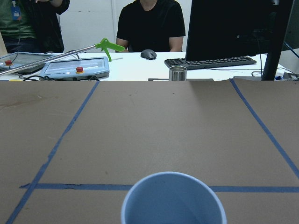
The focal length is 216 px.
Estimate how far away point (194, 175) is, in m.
0.330
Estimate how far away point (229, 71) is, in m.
1.000
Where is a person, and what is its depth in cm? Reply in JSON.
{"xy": [150, 20], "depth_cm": 144.3}
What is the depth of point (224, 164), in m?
0.349
